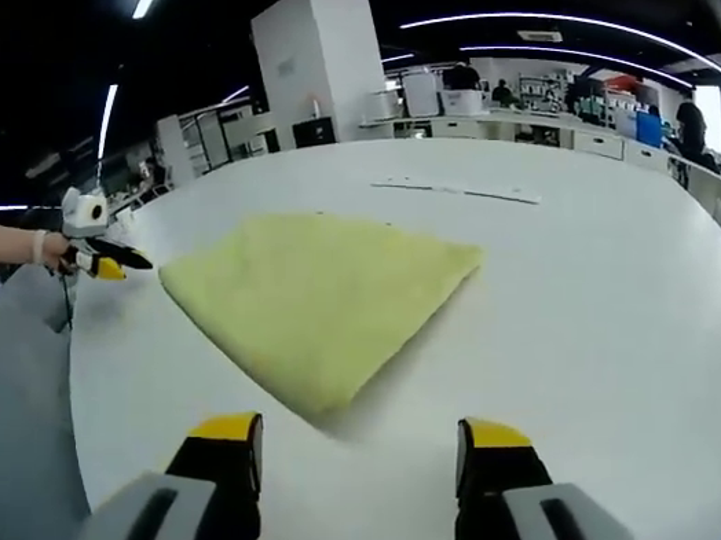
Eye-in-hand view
**Question:** is the spot at [249, 467] more distant from the lens than the spot at [557, 301]
**Answer:** no

**Question:** How far are the spot at [399, 492] and the spot at [496, 256] from each other? Report lengths in centimeters. Digits only.
**Answer:** 22.0

**Question:** Which has the larger depth value, the spot at [496, 256] or the spot at [573, 184]?
**Answer:** spot at [573, 184]

**Question:** Is the spot at [117, 297] more in the foreground than the spot at [399, 492]?
**Answer:** no

**Question:** How far into the scene is the spot at [435, 522], counting from the camera? Report lengths in centimeters. Digits only.
**Answer:** 8.6

